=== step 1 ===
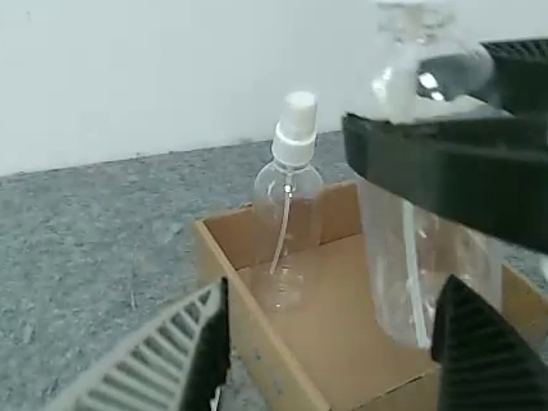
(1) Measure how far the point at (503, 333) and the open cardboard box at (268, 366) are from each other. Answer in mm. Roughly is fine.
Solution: About 203 mm.
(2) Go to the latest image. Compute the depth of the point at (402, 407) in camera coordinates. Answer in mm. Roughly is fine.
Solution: About 278 mm.
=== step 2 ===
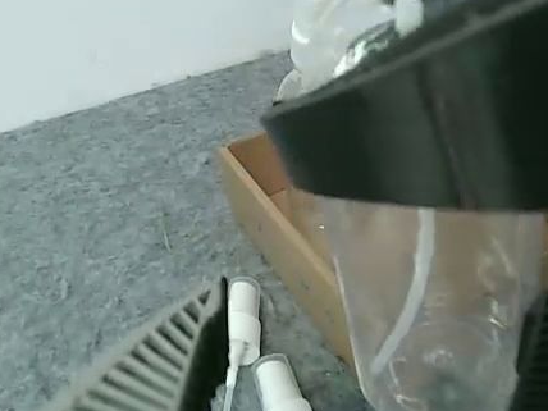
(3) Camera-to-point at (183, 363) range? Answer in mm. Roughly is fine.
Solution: About 98 mm.
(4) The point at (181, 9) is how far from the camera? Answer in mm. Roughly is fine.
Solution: About 439 mm.
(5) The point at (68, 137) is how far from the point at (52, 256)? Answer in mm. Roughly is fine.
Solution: About 119 mm.
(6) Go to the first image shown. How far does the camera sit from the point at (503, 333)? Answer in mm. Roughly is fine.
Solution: About 103 mm.
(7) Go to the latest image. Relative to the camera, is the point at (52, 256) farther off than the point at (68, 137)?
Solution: No.
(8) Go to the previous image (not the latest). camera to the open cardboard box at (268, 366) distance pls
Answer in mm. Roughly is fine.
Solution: About 293 mm.
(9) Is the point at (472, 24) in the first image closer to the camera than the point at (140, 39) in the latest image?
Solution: No.
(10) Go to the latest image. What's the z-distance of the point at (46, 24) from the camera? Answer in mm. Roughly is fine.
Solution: About 405 mm.
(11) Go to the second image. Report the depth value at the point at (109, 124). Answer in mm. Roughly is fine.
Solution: About 432 mm.
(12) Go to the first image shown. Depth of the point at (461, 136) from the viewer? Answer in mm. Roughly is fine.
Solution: About 127 mm.
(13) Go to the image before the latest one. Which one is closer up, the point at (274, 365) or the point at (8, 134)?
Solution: The point at (274, 365).
